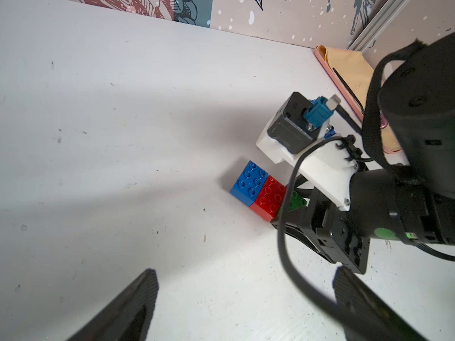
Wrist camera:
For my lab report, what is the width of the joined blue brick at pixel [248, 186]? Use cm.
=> 3.3 centimetres.
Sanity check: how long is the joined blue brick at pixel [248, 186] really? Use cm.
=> 5.2 centimetres.
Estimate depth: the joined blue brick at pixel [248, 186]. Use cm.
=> 26.3 centimetres.
